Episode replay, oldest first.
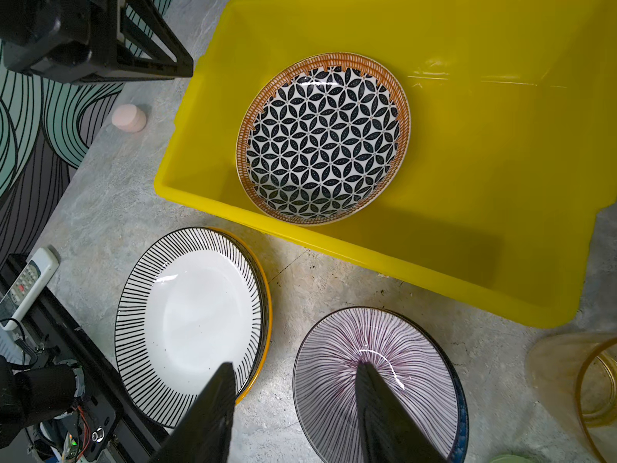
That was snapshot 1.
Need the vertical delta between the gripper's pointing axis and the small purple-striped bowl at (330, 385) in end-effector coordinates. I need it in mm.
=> down by 129
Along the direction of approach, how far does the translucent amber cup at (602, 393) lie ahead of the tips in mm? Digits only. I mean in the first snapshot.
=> 64
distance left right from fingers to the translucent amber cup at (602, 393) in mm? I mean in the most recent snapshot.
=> right by 246
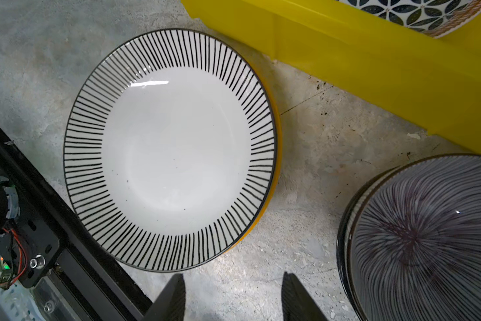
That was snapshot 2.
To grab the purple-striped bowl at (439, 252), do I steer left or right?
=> right
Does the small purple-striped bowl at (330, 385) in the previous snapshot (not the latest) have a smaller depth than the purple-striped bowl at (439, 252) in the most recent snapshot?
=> no
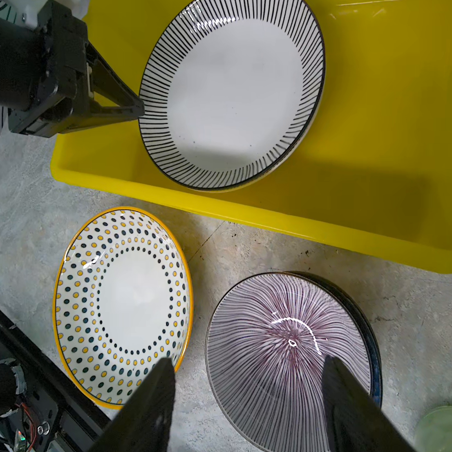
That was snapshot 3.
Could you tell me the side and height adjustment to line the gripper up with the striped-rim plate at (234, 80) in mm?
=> left by 10 and up by 74
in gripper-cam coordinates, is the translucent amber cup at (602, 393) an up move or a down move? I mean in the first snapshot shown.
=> down
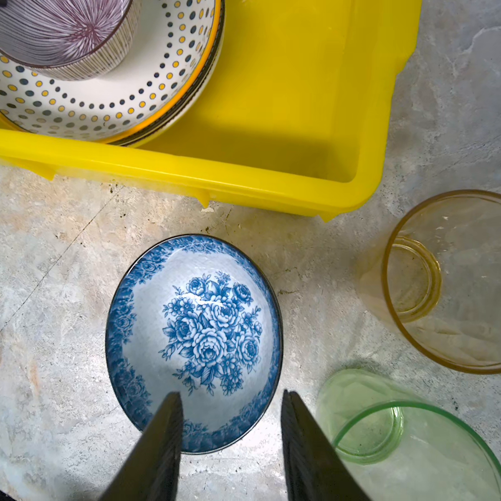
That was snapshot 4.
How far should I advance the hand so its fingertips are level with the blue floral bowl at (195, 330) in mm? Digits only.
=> 103
